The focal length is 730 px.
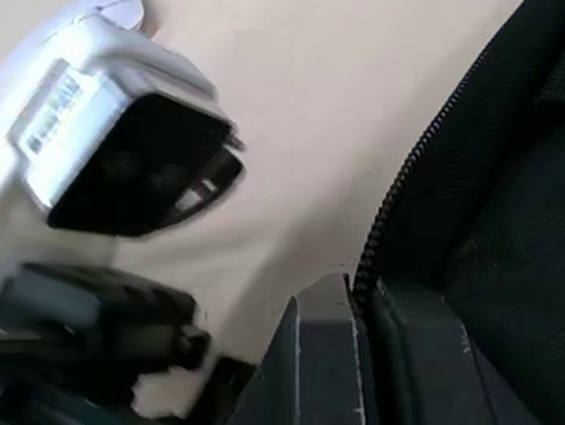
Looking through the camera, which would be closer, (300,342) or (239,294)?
(300,342)

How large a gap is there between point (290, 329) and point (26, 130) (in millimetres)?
103

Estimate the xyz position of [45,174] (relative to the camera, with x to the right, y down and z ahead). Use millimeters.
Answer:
(-50, -8, 155)

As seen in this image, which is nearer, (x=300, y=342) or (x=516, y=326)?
(x=300, y=342)

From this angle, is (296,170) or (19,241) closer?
(19,241)

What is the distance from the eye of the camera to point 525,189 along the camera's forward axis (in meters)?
0.12

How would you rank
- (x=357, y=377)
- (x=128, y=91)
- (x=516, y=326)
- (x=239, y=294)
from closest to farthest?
(x=357, y=377), (x=516, y=326), (x=128, y=91), (x=239, y=294)

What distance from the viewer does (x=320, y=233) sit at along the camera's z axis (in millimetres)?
242

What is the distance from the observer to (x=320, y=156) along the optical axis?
0.861ft

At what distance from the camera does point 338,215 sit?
0.24m

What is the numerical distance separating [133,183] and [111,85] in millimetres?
27

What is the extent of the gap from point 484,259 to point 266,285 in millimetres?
131

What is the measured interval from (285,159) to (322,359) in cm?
20.2

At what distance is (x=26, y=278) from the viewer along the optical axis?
160mm

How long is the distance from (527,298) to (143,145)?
0.09 m

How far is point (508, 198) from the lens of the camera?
0.405ft

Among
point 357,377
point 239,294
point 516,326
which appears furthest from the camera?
point 239,294

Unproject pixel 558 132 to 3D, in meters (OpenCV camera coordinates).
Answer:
(0.050, -0.014, 0.128)

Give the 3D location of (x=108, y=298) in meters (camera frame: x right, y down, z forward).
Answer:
(-0.036, 0.018, 0.152)

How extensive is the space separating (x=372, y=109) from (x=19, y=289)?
0.480 feet

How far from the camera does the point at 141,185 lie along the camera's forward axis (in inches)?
6.69

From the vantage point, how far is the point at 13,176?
161 mm

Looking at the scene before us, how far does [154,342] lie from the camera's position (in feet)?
0.56
